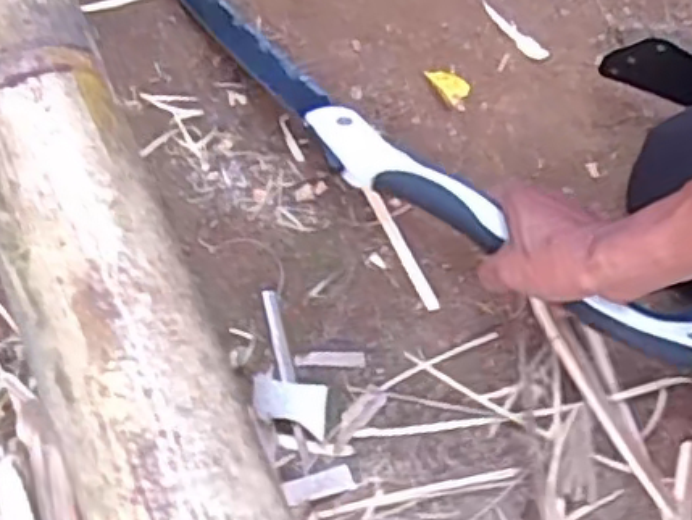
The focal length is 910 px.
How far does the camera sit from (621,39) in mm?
759

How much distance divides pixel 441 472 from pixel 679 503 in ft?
0.518

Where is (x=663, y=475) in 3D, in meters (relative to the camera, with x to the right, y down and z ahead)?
(0.215, 0.146, 0.621)

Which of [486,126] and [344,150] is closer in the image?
[344,150]

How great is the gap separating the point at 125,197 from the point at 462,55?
0.382 meters

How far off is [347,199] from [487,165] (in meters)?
0.115

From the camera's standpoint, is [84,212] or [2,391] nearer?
[84,212]

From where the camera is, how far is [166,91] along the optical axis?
30.02 inches

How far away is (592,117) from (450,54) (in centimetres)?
13.1

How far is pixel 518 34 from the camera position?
0.765 m

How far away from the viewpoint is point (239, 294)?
27.20 inches

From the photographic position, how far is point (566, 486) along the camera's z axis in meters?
0.617

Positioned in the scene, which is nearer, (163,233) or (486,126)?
(163,233)

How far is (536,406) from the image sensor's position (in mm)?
645

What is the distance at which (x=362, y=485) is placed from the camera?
2.081 ft

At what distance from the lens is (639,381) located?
633 mm

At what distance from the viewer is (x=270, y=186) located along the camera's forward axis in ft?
2.391

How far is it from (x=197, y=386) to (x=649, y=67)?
44.0 cm

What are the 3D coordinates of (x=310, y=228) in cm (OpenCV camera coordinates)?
(-2.8, -2.5, 71.2)

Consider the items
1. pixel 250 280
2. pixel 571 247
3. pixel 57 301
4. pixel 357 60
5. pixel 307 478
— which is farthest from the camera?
pixel 357 60

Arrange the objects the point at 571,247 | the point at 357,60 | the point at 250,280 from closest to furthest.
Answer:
the point at 571,247, the point at 250,280, the point at 357,60

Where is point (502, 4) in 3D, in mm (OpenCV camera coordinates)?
(136, -222, 785)

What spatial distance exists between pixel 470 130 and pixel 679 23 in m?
0.209
